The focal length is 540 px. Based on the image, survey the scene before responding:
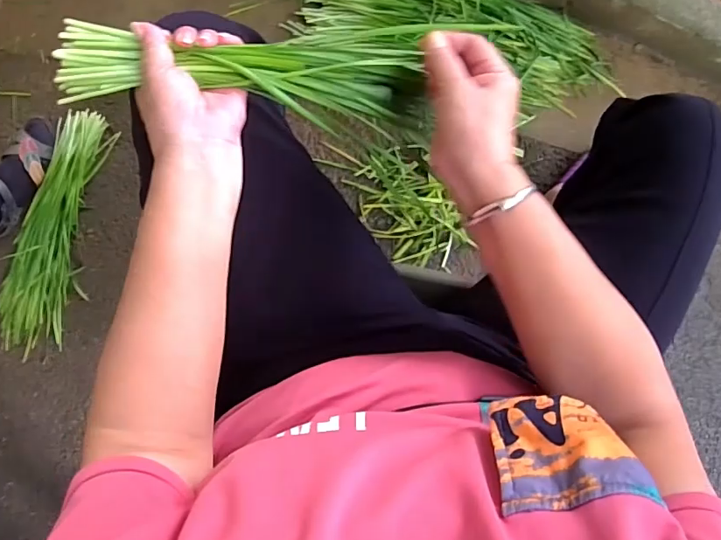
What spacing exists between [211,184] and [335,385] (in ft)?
0.502

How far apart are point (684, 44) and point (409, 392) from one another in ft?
2.703

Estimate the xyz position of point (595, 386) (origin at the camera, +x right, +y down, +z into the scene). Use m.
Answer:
(0.147, 0.068, 0.304)

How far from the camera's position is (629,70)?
85.2 cm

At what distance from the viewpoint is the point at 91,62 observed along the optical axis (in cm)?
33.2

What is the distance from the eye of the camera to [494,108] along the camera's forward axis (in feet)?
1.074

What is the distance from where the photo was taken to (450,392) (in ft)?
1.089

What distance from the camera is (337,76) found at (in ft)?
1.212

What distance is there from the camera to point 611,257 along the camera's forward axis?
408 mm

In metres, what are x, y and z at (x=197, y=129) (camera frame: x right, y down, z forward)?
(-0.101, -0.091, 0.323)

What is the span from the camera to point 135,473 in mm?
254

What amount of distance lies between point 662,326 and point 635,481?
0.255 m

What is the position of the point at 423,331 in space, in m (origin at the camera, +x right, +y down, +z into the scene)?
(0.048, 0.046, 0.402)

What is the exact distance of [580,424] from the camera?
239 mm

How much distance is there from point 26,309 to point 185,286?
71.0cm

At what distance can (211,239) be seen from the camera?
0.330 m
